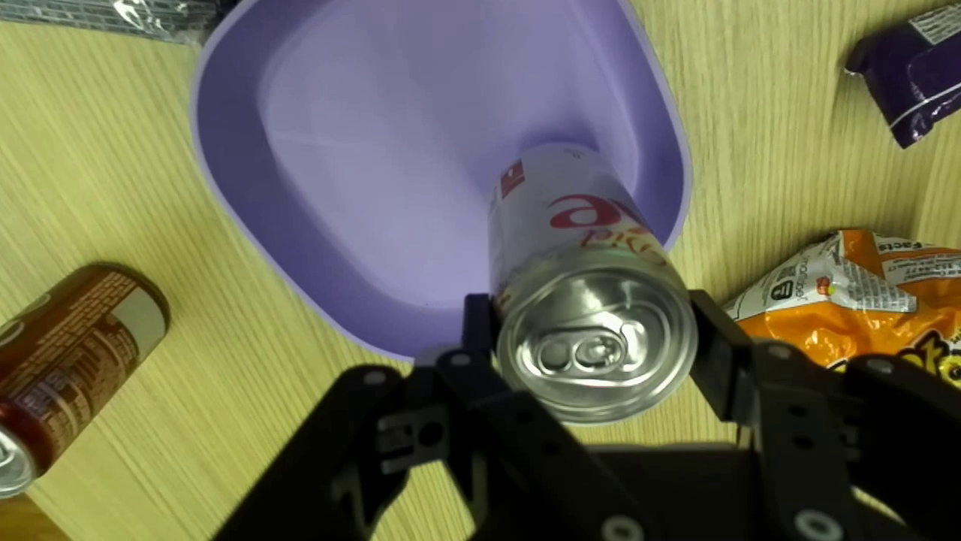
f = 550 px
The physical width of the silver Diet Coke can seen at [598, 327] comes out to 5.2 centimeters.
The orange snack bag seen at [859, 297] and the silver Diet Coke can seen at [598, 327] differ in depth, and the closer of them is the silver Diet Coke can.
